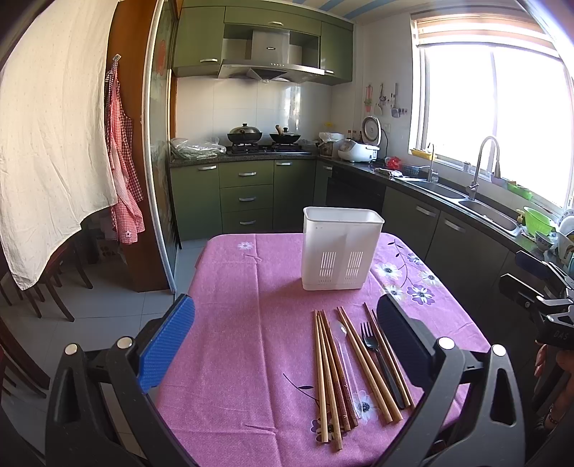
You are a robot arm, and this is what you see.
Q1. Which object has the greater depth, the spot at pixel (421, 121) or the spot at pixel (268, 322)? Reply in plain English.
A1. The spot at pixel (421, 121) is further.

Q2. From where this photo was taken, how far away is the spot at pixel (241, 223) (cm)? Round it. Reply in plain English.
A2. Roughly 197 cm from the viewpoint.

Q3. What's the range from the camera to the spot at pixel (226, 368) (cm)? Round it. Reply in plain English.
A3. Its depth is about 27 cm.

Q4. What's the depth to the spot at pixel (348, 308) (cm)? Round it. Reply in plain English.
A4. 39 cm from the camera.

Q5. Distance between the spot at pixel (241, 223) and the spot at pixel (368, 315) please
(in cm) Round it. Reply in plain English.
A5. That's roughly 170 cm.

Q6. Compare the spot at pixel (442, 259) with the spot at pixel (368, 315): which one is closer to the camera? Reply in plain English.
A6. Going with the spot at pixel (368, 315).

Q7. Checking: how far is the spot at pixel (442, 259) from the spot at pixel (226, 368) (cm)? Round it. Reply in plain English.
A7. 104 cm or so.

